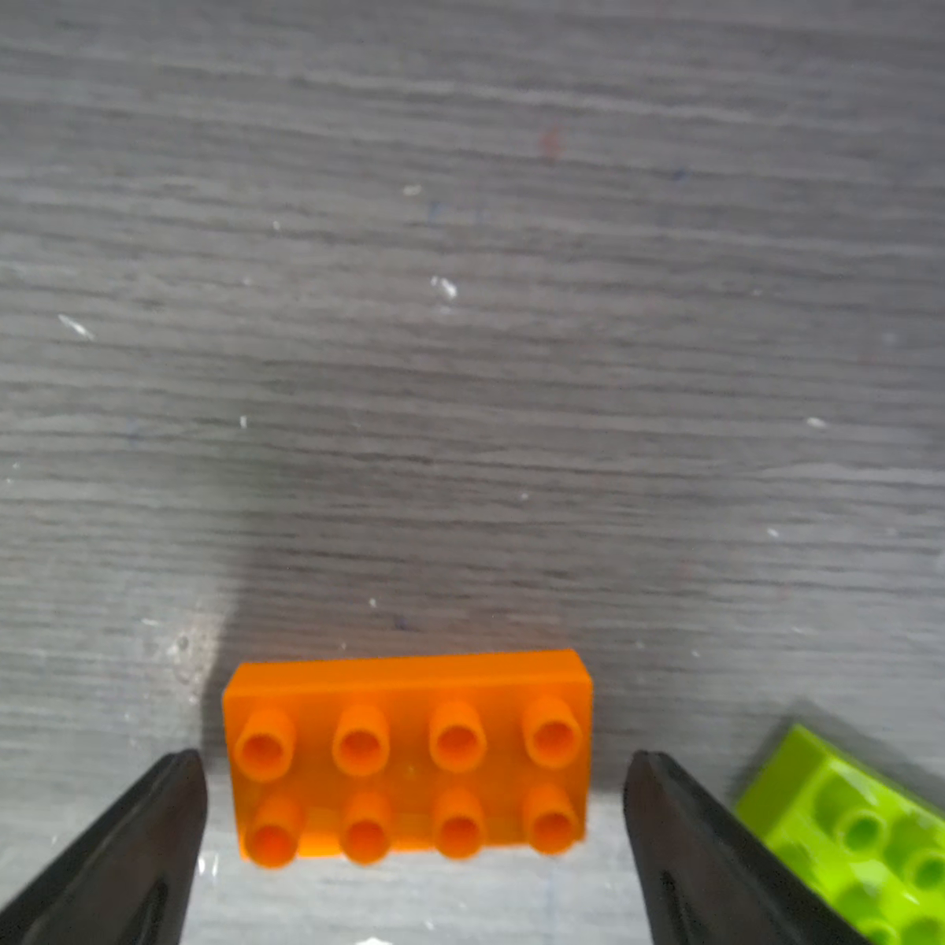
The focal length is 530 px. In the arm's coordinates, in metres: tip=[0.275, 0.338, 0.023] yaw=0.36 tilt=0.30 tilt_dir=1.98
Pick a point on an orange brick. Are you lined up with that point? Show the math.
Orange brick: pixel (408, 766)
Spot straight below the gripper: (435, 777)
Error right in the image ≈ -0.005 m
Error up in the image ≈ 0.005 m
Image right, in the arm's axes = (cos(yaw), sin(yaw)) = (cos(0.36), sin(0.36)) = (0.936, 0.352)
Image up, in the arm's axes = (-sin(yaw), cos(yaw)) = (-0.352, 0.936)
Move = error right * image right + error up * image up = -0.005 * (0.936, 0.352) + 0.005 * (-0.352, 0.936) = (-0.006, 0.003) m
Goal = tip + move = (0.275, 0.338) + (-0.006, 0.003) = (0.269, 0.341) m
Distance to move = sqrt((-0.006)^2 + 0.003^2) = 0.007 m
Lined up (within 0.02 m)? 0.007 < 0.02, so yes
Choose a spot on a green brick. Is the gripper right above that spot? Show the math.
Green brick: pixel (909, 852)
Spot straight below the gripper: (435, 777)
Error right in the image ≈ 0.084 m
Error up in the image ≈ -0.010 m
Image right, in the arm's axes = (cos(yaw), sin(yaw)) = (cos(0.36), sin(0.36)) = (0.936, 0.352)
Image up, in the arm's axes = (-sin(yaw), cos(yaw)) = (-0.352, 0.936)
Move = error right * image right + error up * image up = 0.084 * (0.936, 0.352) + (-0.010) * (-0.352, 0.936) = (0.082, 0.020) m
Goal = tip + move = (0.275, 0.338) + (0.082, 0.020) = (0.357, 0.358) m
Distance to move = sqrt(0.082^2 + 0.020^2) = 0.084 m
Lined up (within 0.02 m)? 0.084 >= 0.02, so no
